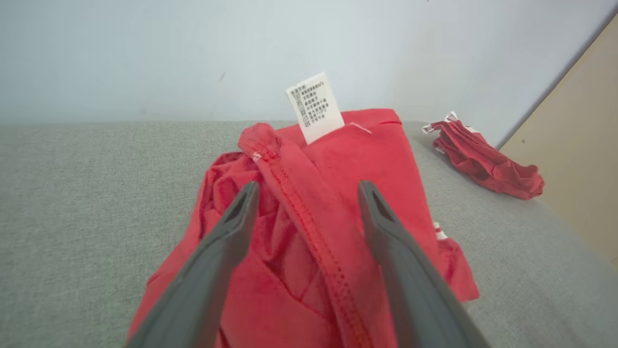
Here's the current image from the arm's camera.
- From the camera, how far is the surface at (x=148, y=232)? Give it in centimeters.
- Depth: 15.7 cm.
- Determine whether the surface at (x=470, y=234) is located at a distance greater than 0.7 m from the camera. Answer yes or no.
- no
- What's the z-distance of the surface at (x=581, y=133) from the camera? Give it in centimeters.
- Looks like 89.3 cm.
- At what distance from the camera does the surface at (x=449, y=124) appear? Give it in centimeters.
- I'd estimate 39.4 cm.
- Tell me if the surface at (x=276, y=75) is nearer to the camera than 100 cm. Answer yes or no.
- yes
